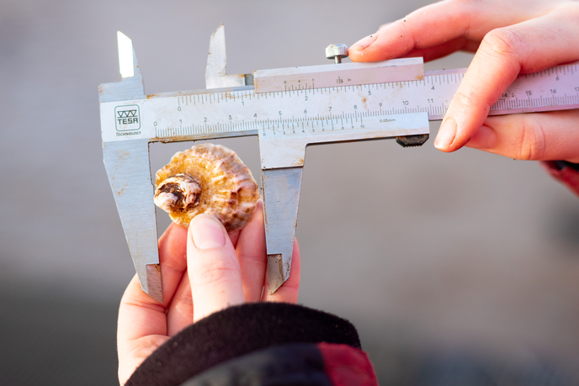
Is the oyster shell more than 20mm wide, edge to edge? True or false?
true
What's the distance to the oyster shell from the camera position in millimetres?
153mm
